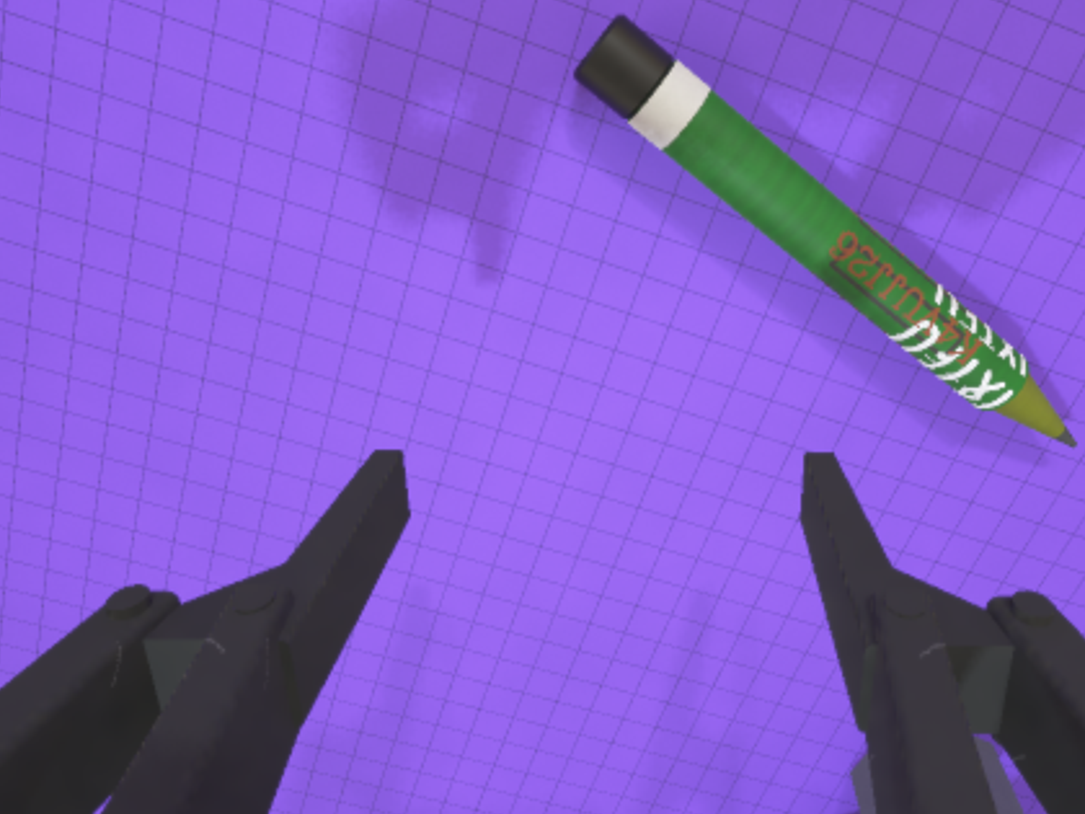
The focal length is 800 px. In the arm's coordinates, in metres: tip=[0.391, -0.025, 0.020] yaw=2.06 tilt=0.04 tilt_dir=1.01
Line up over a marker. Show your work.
Marker: pixel (809, 223)
Spot straight below the gripper: (616, 342)
Offset right in the picture ~ 0.041 m
Offset up in the picture ~ 0.034 m
Picture right, in the arm's axes = (cos(yaw), sin(yaw)) = (cos(2.06), sin(2.06)) = (-0.470, 0.883)
Picture up, in the arm's axes = (-sin(yaw), cos(yaw)) = (-0.883, -0.470)
Move = offset right * picture right + offset up * picture up = 0.041 * (-0.470, 0.883) + 0.034 * (-0.883, -0.470) = (-0.049, 0.020) m
New position = tip + move = (0.391, -0.025) + (-0.049, 0.020) = (0.342, -0.005) m
Distance to move = sqrt((-0.049)**2 + 0.020**2) = 0.053 m
Lined up already (within 0.02 m)? 0.053 >= 0.02, so no
